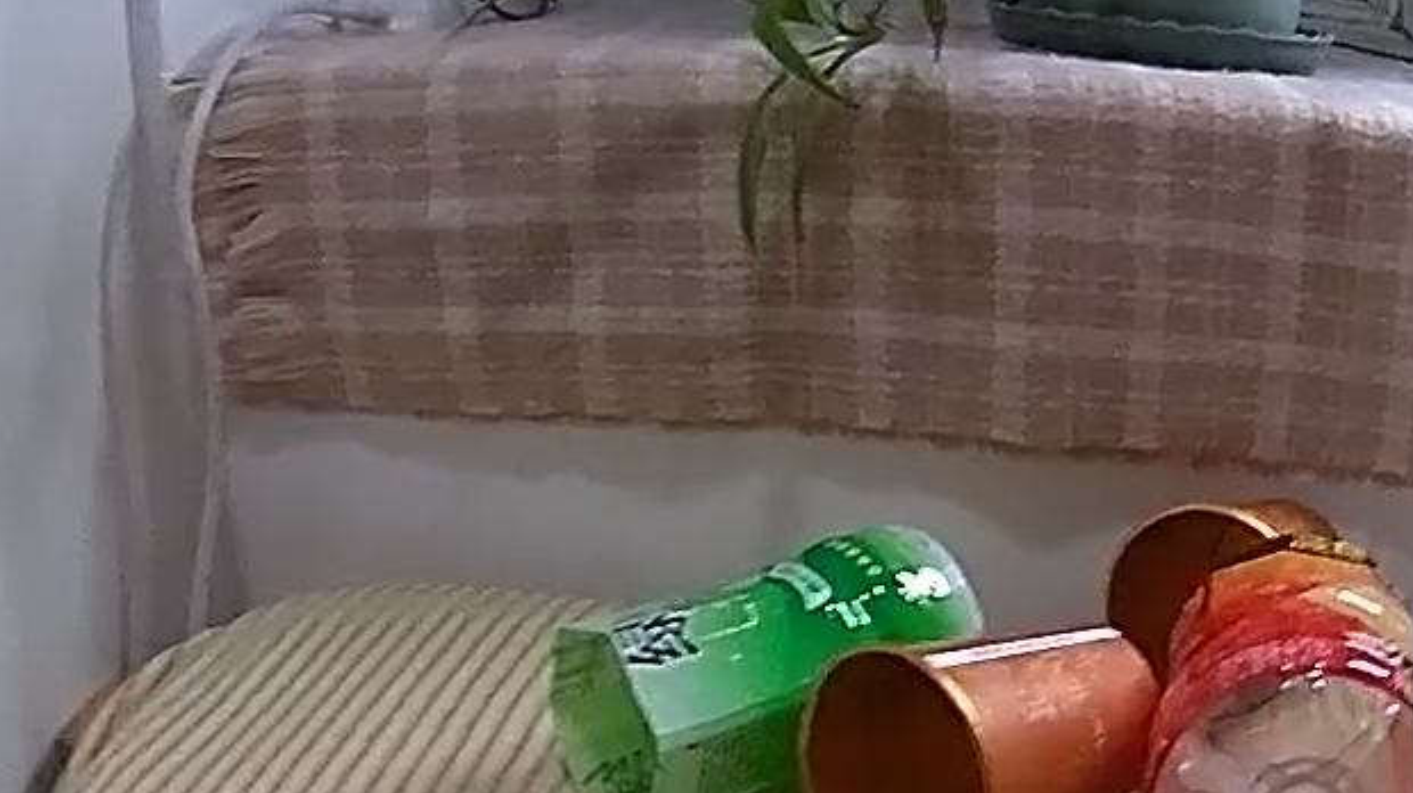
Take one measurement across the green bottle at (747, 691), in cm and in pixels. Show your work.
Actual size ≈ 12.6 cm
Endpoints: (561, 754), (978, 614)
Size in the image = sqrt((978 - 561)^2 + (754 - 614)^2) = 440 px
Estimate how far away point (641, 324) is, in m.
0.490
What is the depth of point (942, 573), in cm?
40.4
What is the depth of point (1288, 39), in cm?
47.5
